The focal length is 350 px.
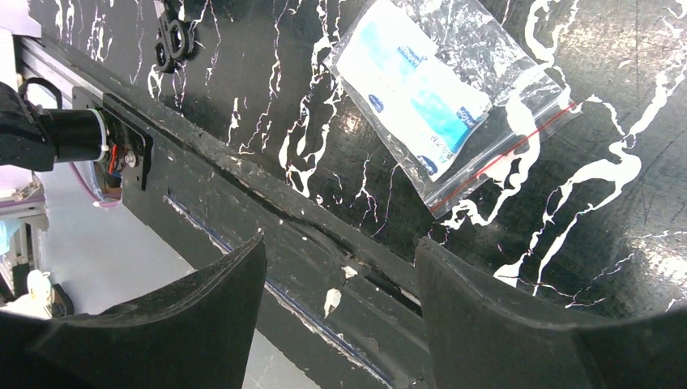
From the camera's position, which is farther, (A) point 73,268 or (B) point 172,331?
(A) point 73,268

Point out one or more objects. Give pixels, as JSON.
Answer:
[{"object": "clear zip bag", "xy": [445, 97]}]

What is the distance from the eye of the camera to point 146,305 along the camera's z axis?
0.252 feet

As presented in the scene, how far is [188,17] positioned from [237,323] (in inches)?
12.20

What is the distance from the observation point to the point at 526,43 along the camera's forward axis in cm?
17.0

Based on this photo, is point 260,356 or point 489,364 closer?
point 489,364

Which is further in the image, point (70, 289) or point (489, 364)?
point (70, 289)

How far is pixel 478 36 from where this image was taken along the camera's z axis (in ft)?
0.58

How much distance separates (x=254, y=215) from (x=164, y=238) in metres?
0.16

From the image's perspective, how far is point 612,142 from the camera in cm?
15.7

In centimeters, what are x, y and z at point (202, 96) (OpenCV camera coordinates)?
(-13.1, -9.5, 32.4)

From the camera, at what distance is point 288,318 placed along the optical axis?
12.00 inches

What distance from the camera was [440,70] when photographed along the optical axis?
0.620ft

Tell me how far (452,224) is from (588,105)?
0.09 meters

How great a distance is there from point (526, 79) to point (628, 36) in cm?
4.0

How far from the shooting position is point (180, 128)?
37.1 cm

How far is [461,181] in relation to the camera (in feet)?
0.64

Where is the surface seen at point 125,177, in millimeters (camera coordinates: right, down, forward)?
(-272, -25, 435)
